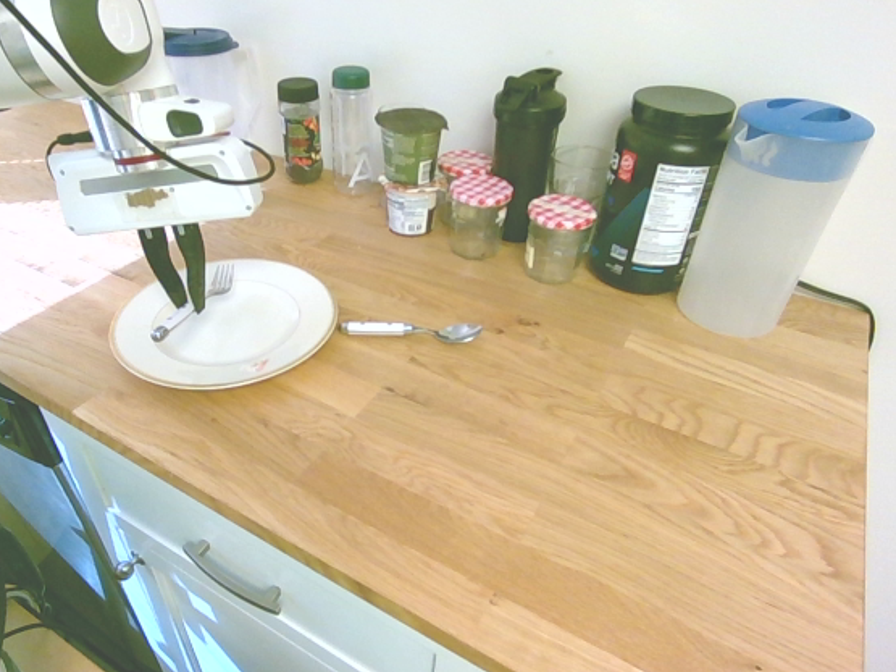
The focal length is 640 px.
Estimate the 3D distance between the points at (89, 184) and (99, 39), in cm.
18.7
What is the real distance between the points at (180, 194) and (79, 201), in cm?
10.3
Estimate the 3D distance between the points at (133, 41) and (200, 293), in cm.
25.1
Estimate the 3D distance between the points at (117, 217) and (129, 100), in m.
0.12
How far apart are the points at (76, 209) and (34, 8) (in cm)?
21.9
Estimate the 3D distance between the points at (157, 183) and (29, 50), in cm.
16.7
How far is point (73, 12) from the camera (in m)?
0.44
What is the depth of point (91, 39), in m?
0.46
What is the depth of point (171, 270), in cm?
65.9
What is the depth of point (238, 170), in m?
0.59
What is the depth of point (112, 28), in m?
0.47
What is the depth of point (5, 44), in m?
0.45
